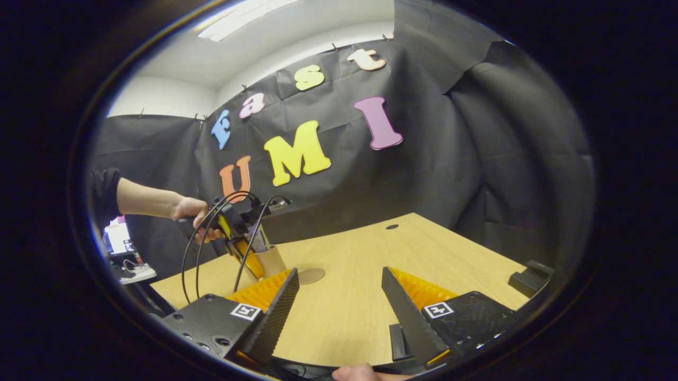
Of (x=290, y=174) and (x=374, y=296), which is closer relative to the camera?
(x=374, y=296)

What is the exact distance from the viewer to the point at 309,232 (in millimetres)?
862

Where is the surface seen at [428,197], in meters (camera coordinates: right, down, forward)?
(0.397, 0.009, 0.697)

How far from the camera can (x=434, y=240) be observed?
397 millimetres

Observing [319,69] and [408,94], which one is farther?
[319,69]

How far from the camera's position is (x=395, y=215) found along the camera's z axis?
77.0 centimetres

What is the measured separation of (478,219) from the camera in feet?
1.970

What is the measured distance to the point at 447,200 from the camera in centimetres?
65.4

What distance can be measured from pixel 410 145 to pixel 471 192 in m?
0.373

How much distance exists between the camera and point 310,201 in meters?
0.836

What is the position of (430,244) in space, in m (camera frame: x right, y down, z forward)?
(0.234, 0.146, 0.382)

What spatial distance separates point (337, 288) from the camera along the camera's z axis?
1.018ft

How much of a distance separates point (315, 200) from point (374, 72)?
2.948 feet

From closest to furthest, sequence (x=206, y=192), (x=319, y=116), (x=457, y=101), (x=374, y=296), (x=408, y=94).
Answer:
(x=374, y=296)
(x=457, y=101)
(x=408, y=94)
(x=319, y=116)
(x=206, y=192)

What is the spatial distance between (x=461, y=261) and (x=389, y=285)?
24.2 centimetres

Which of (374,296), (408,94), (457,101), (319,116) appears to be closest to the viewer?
(374,296)

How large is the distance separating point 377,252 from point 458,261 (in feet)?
0.781

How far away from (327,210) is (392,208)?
1.037 ft

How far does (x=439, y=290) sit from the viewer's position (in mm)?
84

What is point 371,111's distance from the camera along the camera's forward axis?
0.703 meters

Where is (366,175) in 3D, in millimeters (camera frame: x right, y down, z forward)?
(116, -100, 763)

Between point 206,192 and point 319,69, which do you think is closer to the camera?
point 319,69

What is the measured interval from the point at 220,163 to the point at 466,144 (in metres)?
1.568
